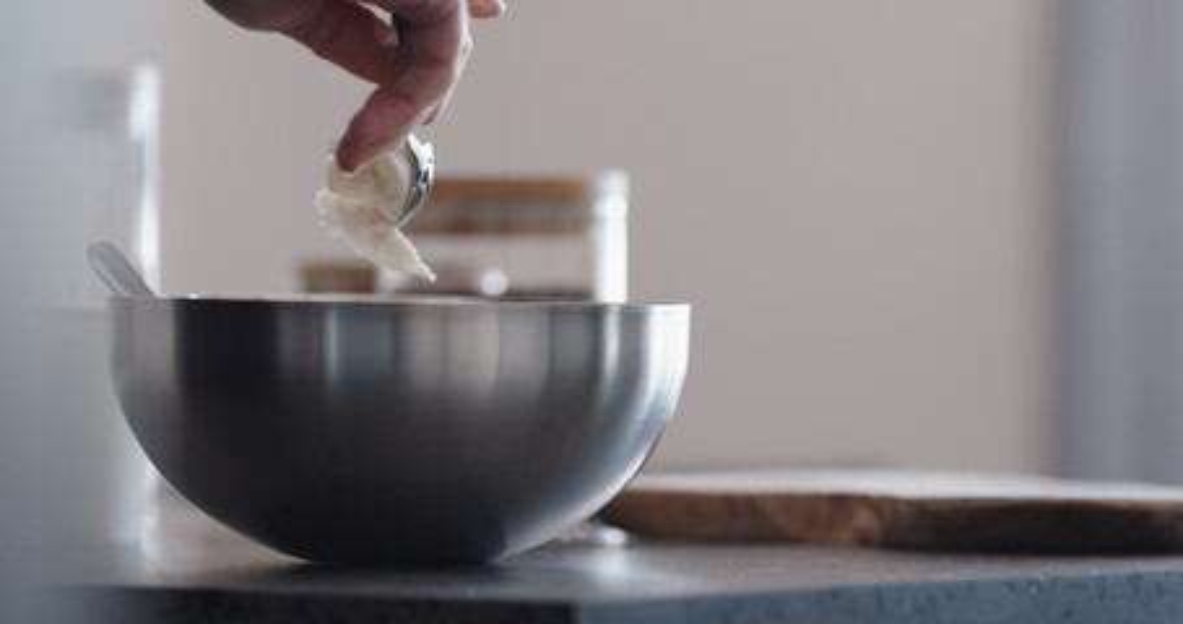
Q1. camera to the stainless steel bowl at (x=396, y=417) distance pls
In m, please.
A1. 1.071 m

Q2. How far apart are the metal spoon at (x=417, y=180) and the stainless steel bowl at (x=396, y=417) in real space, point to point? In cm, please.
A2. 15.2 cm

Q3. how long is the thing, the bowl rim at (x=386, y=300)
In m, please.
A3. 0.240 m

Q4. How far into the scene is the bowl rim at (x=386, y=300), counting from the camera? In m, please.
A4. 1.106 m

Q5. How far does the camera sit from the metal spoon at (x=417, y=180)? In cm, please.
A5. 118.5 cm

